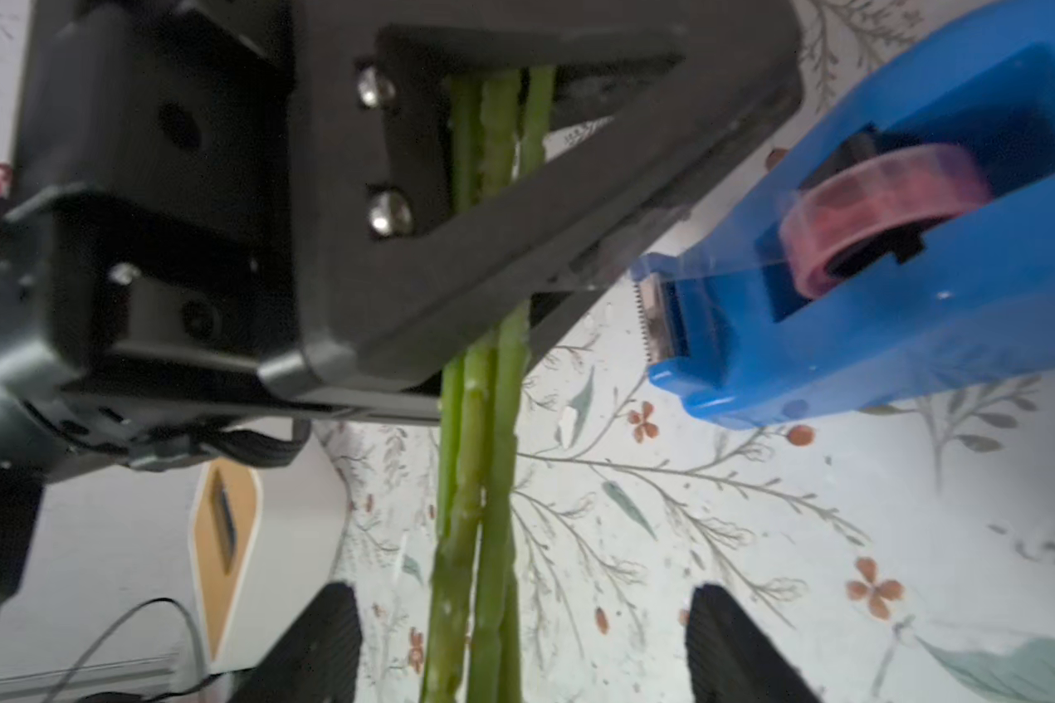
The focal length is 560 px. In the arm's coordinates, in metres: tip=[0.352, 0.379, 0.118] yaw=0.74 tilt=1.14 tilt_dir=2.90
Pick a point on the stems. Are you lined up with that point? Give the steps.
Stems: at (474, 505)
Spot straight below the gripper: (527, 619)
Gap right in the image ~ 0.000 m
Gap up in the image ~ 0.016 m
Image right, in the arm's axes = (cos(yaw), sin(yaw)) = (cos(0.74), sin(0.74)) = (0.738, 0.674)
Image up, in the arm's axes = (-sin(yaw), cos(yaw)) = (-0.674, 0.738)
Move = gap right * image right + gap up * image up = 0.000 * (0.738, 0.674) + 0.016 * (-0.674, 0.738) = (-0.011, 0.012) m
New position = tip + move = (0.352, 0.379) + (-0.011, 0.012) = (0.341, 0.391) m
Distance to move = sqrt((-0.011)**2 + 0.012**2) = 0.016 m
Lined up (within 0.02 m)? 0.016 < 0.02, so yes
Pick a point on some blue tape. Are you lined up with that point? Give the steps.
Blue tape: at (1026, 297)
Spot straight below the gripper: (527, 619)
Gap right in the image ~ 0.069 m
Gap up in the image ~ 0.048 m
Image right, in the arm's axes = (cos(yaw), sin(yaw)) = (cos(0.74), sin(0.74)) = (0.738, 0.674)
Image up, in the arm's axes = (-sin(yaw), cos(yaw)) = (-0.674, 0.738)
Move = gap right * image right + gap up * image up = 0.069 * (0.738, 0.674) + 0.048 * (-0.674, 0.738) = (0.019, 0.082) m
New position = tip + move = (0.352, 0.379) + (0.019, 0.082) = (0.371, 0.461) m
Distance to move = sqrt(0.019**2 + 0.082**2) = 0.084 m
Lined up (within 0.02 m)? 0.084 >= 0.02, so no
